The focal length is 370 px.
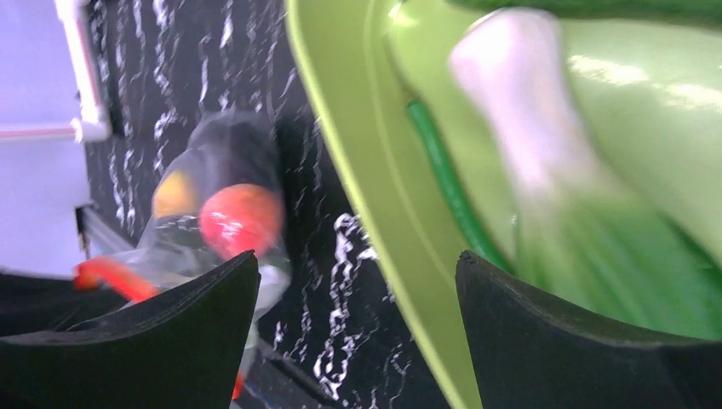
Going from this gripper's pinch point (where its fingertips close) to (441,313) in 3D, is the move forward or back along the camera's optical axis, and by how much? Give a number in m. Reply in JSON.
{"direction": "forward", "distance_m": 0.083}

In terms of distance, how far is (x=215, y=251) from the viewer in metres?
0.299

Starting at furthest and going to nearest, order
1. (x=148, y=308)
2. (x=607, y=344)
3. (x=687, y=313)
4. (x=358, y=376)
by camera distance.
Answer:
(x=358, y=376) → (x=687, y=313) → (x=148, y=308) → (x=607, y=344)

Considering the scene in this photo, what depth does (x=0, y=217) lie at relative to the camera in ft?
2.044

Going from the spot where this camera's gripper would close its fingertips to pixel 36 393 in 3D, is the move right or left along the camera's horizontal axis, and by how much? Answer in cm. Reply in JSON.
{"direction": "left", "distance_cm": 4.3}

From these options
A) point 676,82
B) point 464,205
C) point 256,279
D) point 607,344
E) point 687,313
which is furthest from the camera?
point 464,205

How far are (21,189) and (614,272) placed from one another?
845mm

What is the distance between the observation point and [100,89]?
0.547m

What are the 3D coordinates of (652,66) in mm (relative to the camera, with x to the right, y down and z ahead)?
(154, -75, 193)

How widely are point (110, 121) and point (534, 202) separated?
61.5 cm

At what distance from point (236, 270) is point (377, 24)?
215 millimetres

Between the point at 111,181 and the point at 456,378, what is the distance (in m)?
0.639

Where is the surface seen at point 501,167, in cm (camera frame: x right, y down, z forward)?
(9.4, -2.7, 24.8)

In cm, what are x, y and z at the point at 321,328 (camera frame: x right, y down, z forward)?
(-4.3, 12.9, 39.6)

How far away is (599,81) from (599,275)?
110 mm

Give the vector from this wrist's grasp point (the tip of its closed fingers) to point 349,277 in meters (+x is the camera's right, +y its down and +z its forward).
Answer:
(-0.010, 0.048, 0.207)

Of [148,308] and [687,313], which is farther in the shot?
[687,313]

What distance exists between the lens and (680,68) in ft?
0.615

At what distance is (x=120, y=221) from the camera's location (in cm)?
63.1

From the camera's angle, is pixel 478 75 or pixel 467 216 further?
pixel 467 216

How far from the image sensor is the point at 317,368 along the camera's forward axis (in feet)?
1.368

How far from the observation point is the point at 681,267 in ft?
0.560

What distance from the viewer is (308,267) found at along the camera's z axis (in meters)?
0.386

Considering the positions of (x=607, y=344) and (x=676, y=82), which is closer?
(x=607, y=344)

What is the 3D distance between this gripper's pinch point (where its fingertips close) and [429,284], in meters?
0.100

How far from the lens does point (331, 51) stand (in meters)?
0.237

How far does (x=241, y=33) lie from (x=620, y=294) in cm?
37.6
